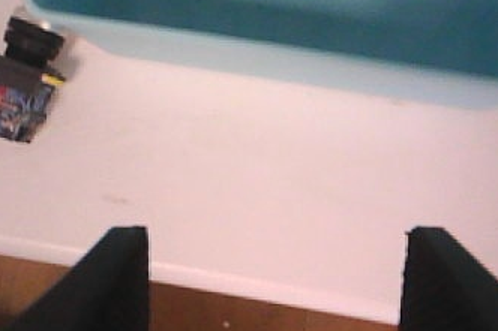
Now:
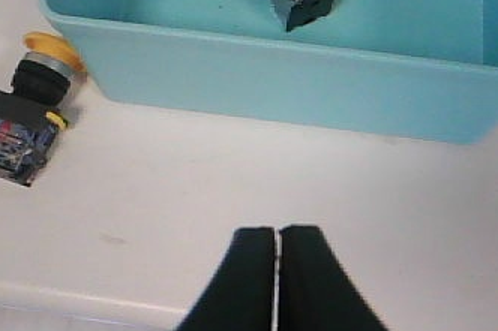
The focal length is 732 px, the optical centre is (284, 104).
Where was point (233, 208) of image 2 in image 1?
[234, 171]
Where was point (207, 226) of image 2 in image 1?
[209, 189]
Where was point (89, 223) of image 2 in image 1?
[91, 184]
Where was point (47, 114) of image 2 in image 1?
[42, 78]
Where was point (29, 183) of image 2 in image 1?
[29, 140]
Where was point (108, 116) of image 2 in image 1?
[107, 69]
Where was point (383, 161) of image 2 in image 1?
[390, 125]
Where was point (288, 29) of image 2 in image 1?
out of view
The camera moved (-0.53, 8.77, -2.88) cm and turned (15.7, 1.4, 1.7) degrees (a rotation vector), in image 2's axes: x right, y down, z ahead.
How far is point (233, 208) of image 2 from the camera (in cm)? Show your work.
Same point in image 1: (234, 171)
Lens distortion: small
With the camera's turn undone = (234, 171) rotated by (-15.7, -1.4, -1.7) degrees = (217, 386)
Shift in y = 386 − 208 = 178 px
Pixels from centre = 386 − 104 = 282 px
Depth = (focal length × move down − pixels from centre × move ahead) / shift = (732 × 8.77 − 282 × (-2.88)) / 178 = (6419.64 − (-812.16)) / 178 = 7231.8 / 178 = 40.6 cm
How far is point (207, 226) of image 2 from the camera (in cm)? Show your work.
Same point in image 1: (209, 189)
Lens distortion: small
With the camera's turn undone = (209, 189) rotated by (-15.7, -1.4, -1.7) degrees = (190, 408)
Shift in y = 408 − 226 = 182 px
Pixels from centre = 408 − 104 = 304 px
Depth = (focal length × move down − pixels from centre × move ahead) / shift = (732 × 8.77 − 304 × (-2.88)) / 182 = (6419.64 − (-875.52)) / 182 = 7295.16 / 182 = 40.1 cm
